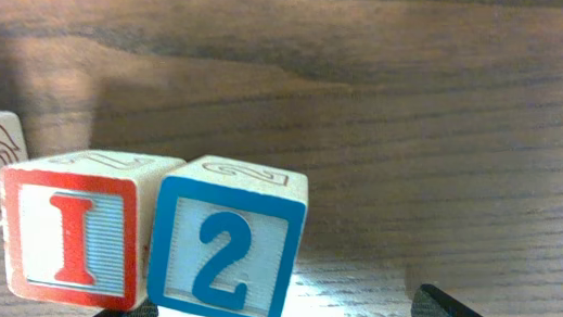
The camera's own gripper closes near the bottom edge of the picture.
Should the gripper go up or down in the onboard camera view so it's aimed squarely at the red-faced cube near (79, 195)?
Judging by the wrist camera, the tool tip reaches alignment with the red-faced cube near (79, 195) by moving up.

